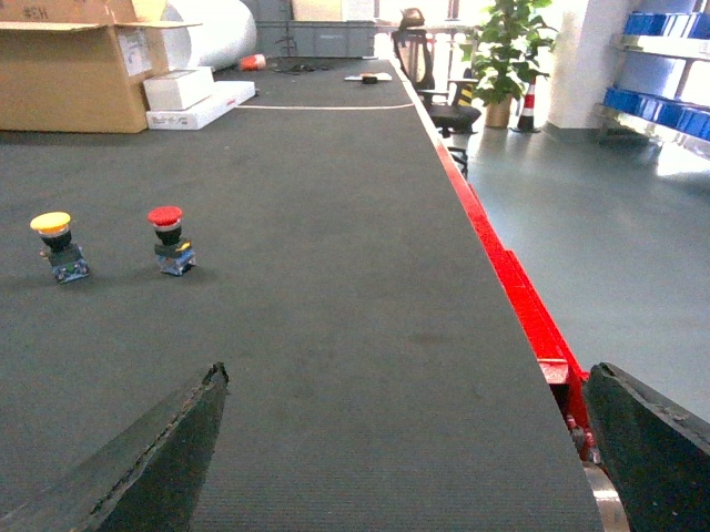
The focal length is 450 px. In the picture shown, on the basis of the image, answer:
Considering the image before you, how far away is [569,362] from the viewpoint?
43.1 cm

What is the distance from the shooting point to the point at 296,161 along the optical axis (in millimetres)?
975

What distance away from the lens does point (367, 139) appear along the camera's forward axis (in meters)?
1.131

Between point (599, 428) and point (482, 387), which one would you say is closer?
point (599, 428)

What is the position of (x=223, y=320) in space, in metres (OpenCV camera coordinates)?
(-0.148, 0.049, 0.475)

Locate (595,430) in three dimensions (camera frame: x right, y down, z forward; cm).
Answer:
(5.3, 3.6, 10.1)

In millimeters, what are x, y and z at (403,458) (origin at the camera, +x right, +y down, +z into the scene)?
(31, 139, 336)

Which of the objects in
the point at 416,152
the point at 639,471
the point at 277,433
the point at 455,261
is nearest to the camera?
the point at 639,471

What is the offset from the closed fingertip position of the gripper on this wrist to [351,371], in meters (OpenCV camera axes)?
(-0.019, 0.066, 0.310)

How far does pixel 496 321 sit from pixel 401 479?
21.7 cm

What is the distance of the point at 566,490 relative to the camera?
0.316m

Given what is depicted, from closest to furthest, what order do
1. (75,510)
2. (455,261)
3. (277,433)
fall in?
(75,510)
(277,433)
(455,261)

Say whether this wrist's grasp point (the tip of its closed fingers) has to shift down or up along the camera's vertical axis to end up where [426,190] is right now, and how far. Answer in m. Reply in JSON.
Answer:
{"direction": "up", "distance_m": 0.182}

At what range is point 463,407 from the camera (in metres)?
0.377

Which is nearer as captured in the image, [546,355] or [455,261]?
[546,355]

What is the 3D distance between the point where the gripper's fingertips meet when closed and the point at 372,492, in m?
0.250

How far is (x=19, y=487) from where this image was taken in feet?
1.031

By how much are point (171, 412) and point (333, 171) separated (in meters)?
0.871

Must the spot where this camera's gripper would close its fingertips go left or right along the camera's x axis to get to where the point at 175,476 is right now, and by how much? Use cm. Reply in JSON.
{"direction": "left", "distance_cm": 4.2}

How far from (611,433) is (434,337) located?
36.5 cm

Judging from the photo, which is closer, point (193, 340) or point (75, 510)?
point (75, 510)

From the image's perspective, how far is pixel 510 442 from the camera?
0.347 metres

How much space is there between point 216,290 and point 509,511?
1.242 ft

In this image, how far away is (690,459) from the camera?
73 millimetres

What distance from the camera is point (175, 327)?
0.465 metres

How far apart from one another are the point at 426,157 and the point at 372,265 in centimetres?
49.6

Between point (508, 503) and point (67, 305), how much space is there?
488mm
